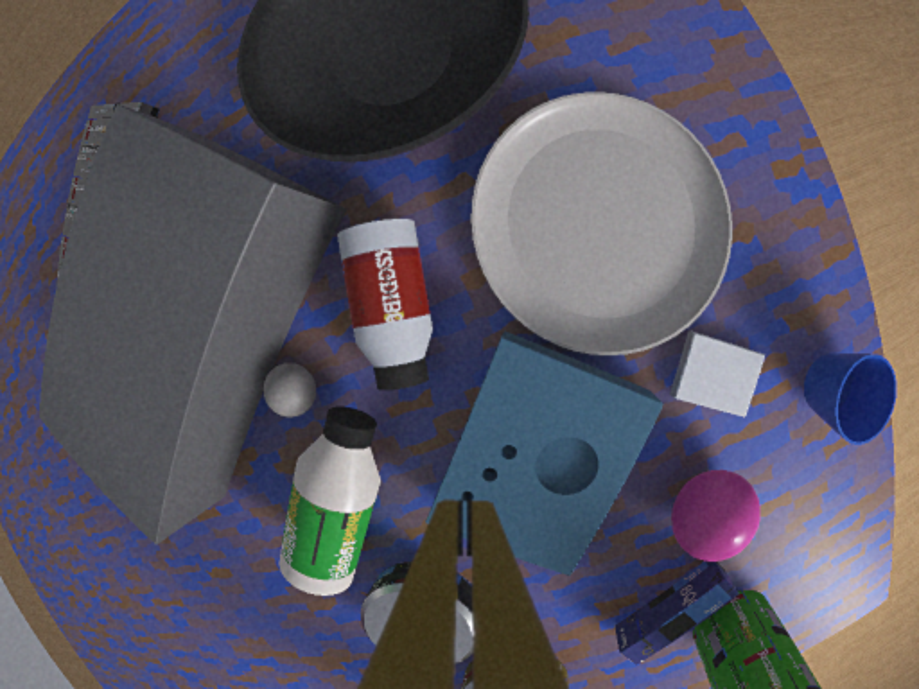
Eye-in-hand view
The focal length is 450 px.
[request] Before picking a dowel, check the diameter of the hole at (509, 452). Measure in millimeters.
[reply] Approximately 9 millimetres.
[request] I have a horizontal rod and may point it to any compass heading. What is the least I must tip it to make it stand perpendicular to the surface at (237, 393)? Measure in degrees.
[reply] Approximately 0 deg.
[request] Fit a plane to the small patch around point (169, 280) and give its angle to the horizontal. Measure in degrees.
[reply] Approximately 0 deg.
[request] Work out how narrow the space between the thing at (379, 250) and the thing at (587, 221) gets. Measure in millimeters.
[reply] Approximately 30 millimetres.
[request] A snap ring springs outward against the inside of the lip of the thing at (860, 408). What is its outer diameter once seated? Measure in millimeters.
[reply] Approximately 51 millimetres.
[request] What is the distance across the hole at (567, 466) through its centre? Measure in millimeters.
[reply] Approximately 35 millimetres.
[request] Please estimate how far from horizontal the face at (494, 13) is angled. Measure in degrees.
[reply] Approximately 40 deg.
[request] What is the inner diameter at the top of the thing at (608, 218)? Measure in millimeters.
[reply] Approximately 148 millimetres.
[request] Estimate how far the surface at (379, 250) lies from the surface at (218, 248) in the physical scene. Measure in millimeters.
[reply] Approximately 82 millimetres.
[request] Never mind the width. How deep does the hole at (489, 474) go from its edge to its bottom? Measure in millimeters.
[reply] Approximately 13 millimetres.
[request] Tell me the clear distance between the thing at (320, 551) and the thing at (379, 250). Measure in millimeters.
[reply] Approximately 22 millimetres.
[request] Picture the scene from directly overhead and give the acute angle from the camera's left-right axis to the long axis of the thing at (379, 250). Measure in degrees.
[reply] Approximately 80 deg.
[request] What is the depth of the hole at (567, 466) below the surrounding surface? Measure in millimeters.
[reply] Approximately 8 millimetres.
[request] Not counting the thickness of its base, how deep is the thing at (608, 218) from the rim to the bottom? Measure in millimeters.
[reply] Approximately 12 millimetres.
